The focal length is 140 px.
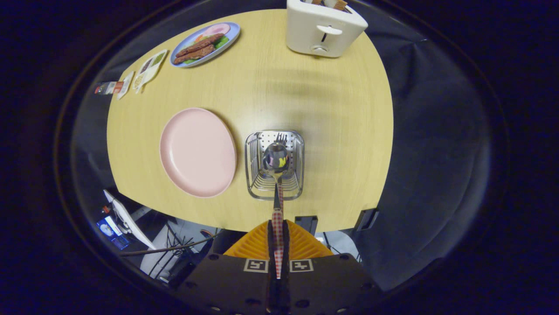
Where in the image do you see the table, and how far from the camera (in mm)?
[314, 110], 256 mm

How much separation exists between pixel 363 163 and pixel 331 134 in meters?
0.111

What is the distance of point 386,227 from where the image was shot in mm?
256

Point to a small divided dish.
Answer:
[148,69]

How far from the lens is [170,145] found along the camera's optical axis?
25.3 centimetres

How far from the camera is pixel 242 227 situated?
31.9 centimetres

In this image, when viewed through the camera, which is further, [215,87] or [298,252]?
[215,87]

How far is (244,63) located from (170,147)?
0.280 m

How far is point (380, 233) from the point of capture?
27.1 centimetres

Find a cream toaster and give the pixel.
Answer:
(323,26)

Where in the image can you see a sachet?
[116,87]

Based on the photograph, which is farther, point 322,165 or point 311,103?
point 322,165

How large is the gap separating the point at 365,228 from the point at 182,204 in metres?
0.537

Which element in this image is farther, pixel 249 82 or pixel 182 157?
pixel 182 157

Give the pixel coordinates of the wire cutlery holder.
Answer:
(267, 186)

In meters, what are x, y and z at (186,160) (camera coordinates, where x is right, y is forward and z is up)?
(-0.225, 0.269, 0.000)

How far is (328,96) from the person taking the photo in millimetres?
250

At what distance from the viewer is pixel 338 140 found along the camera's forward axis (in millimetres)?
271

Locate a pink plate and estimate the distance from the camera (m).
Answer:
[198,152], 0.267 m

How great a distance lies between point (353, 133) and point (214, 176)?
0.320 m

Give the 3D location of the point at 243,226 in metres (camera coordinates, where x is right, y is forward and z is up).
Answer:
(-0.104, 0.318, -0.197)

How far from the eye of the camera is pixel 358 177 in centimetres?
29.1

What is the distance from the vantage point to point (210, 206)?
302mm
